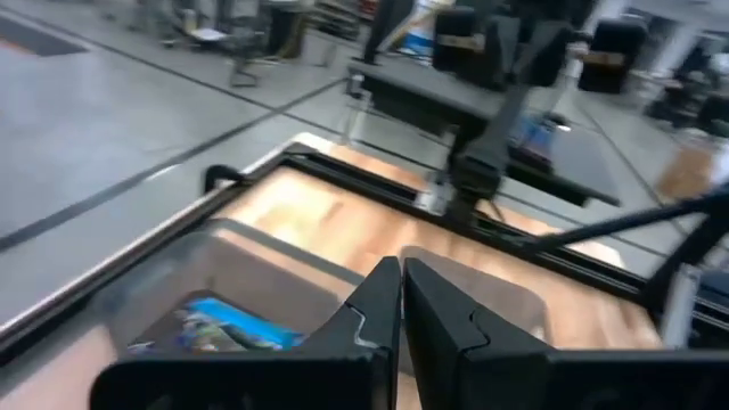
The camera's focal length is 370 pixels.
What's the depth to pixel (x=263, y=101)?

about 333.0 cm

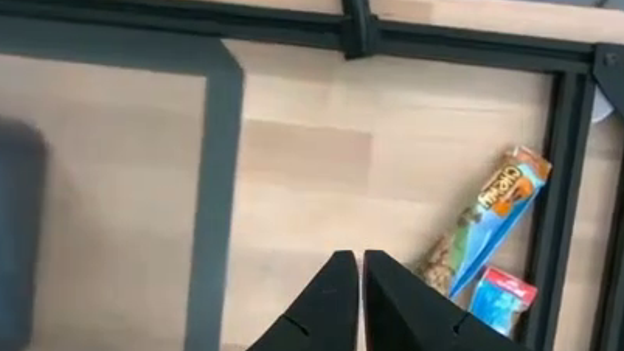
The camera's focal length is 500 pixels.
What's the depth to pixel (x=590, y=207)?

about 34.2 cm

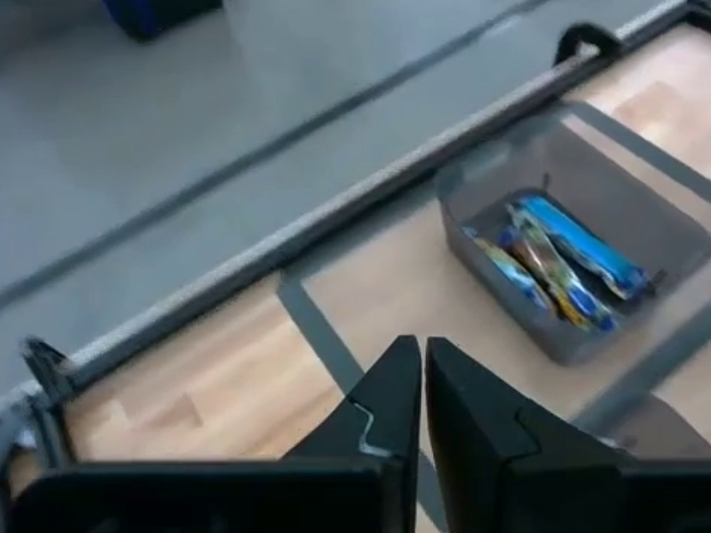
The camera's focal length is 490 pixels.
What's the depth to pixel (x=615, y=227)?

about 42.6 cm

